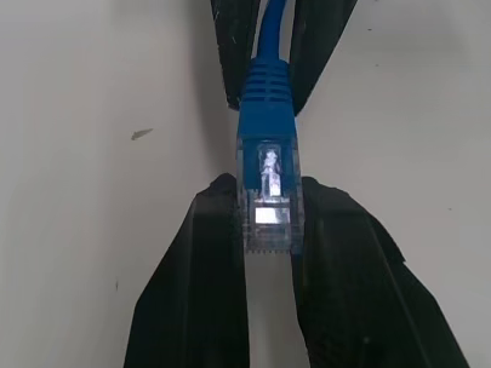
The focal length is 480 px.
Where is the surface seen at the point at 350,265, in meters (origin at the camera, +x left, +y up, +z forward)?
(-0.015, -0.012, 0.070)

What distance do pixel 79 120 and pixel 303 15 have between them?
69 mm

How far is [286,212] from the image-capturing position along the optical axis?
84 millimetres

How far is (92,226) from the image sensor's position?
11.6 cm

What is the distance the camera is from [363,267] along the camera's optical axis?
0.229 feet

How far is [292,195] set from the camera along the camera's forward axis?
0.085 metres

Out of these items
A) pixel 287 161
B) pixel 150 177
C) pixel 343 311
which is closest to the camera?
pixel 343 311

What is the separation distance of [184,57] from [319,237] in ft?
0.265

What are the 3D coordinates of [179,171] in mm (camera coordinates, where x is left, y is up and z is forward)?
(16, 3, 120)

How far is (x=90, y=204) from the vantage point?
11.8 cm

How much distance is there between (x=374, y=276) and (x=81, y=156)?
0.279 feet

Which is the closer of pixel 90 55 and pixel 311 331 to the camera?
pixel 311 331

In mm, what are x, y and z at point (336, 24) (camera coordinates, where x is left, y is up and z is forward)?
(-19, 33, 96)

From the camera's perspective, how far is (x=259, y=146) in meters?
0.088

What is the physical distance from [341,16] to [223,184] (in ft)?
0.137

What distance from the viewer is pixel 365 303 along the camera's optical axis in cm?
6.5

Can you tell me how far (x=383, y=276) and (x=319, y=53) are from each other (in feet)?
0.161

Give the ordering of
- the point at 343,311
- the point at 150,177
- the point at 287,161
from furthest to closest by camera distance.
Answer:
the point at 150,177, the point at 287,161, the point at 343,311

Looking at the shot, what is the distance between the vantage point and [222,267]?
2.78 inches

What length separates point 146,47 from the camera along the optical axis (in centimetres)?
13.9

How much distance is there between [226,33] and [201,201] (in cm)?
3.6

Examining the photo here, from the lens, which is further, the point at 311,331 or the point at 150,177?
the point at 150,177
